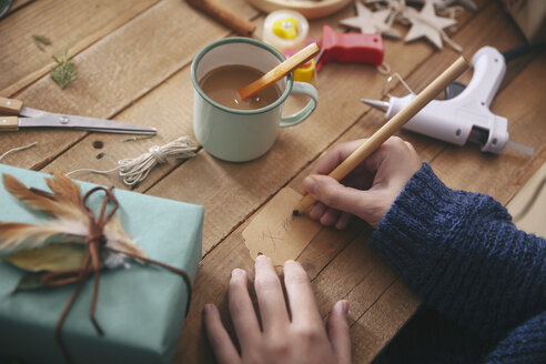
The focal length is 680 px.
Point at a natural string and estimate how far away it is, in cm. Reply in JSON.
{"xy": [148, 160], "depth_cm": 57.0}
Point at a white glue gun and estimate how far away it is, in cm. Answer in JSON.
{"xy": [464, 109], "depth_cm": 62.3}
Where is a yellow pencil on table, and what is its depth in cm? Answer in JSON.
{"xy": [388, 128], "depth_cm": 54.5}
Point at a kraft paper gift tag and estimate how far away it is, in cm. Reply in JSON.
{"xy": [280, 230], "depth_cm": 56.2}
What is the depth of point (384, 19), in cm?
67.7
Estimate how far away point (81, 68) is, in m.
0.61
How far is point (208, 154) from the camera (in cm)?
59.1
